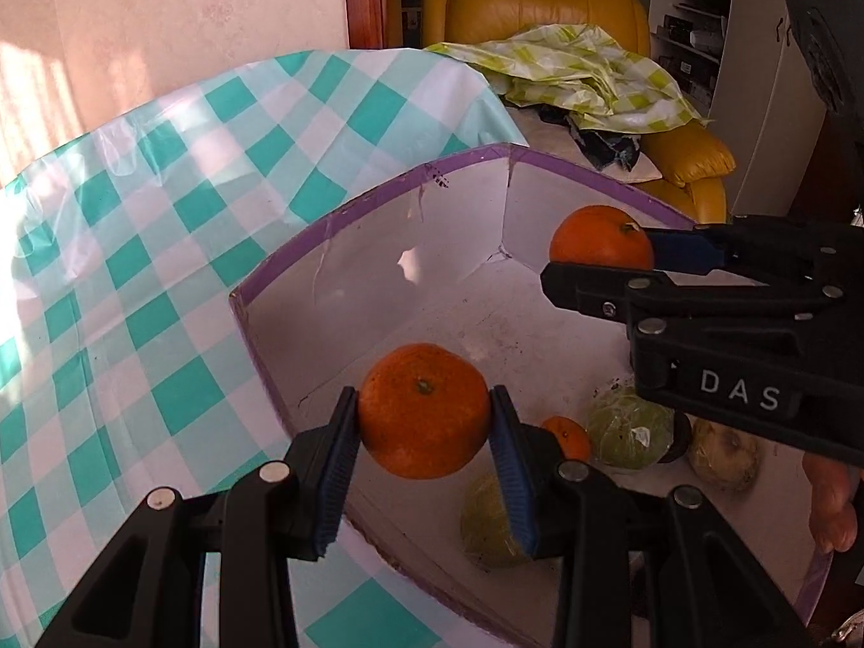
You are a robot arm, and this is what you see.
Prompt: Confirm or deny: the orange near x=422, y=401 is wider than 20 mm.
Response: yes

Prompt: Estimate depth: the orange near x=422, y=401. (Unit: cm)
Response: 10.2

